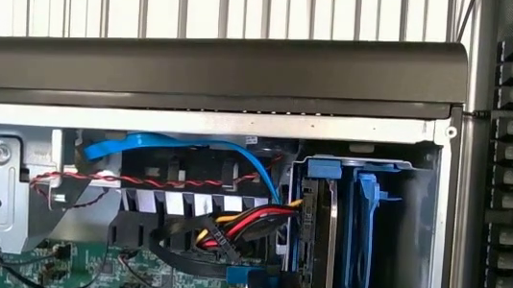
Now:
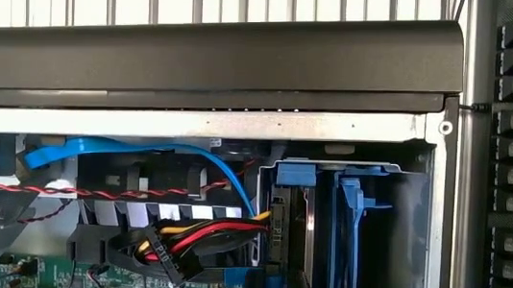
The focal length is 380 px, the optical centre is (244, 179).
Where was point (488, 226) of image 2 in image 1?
[485, 221]
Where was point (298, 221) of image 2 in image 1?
[324, 208]
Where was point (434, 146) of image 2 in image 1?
[441, 147]
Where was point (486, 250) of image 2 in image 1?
[483, 242]
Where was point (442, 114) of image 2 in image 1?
[448, 121]
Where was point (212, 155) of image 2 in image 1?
[247, 151]
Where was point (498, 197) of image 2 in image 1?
[495, 195]
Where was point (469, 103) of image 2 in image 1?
[470, 110]
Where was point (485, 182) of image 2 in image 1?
[484, 181]
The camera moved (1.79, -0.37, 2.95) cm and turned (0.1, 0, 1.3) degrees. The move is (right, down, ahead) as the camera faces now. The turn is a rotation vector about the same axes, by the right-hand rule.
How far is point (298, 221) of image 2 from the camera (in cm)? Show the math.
Same point in image 1: (324, 208)
Lens distortion: small
Without the rotation = (324, 208) rotated by (-0.1, 0, -1.3) degrees = (325, 207)
Disparity in x = 325 - 298 = 27 px
Pixels from centre = 325 - 244 = 81 px
Depth = (focal length * move right - pixels from centre * move ahead) / disparity = (380 * 1.79 - 81 * 2.95) / 27 = (680.2 - 238.95) / 27 = 441.25 / 27 = 16.3 cm
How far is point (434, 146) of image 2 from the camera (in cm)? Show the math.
Same point in image 1: (441, 147)
Lens distortion: small
Without the rotation = (441, 147) rotated by (-0.1, 0, -1.3) degrees = (440, 143)
Disparity in x = 440 - 434 = 6 px, too small to triangulate
Depth by eye ≈ 14.2 cm
